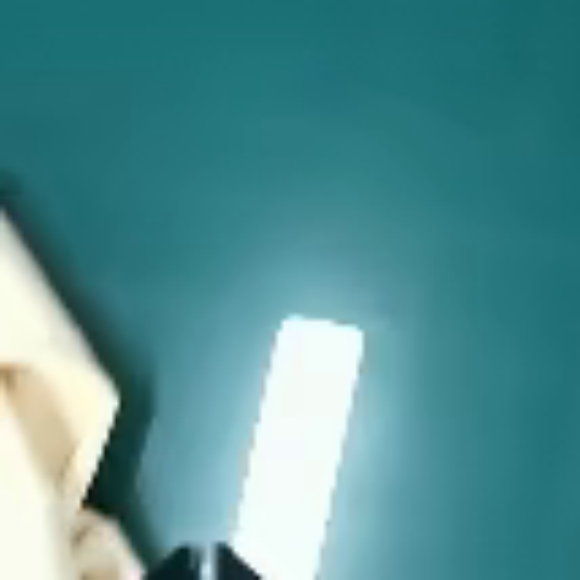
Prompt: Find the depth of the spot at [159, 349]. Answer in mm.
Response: 490 mm

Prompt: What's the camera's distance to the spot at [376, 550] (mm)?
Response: 453 mm

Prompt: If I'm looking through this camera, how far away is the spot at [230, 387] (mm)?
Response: 479 mm

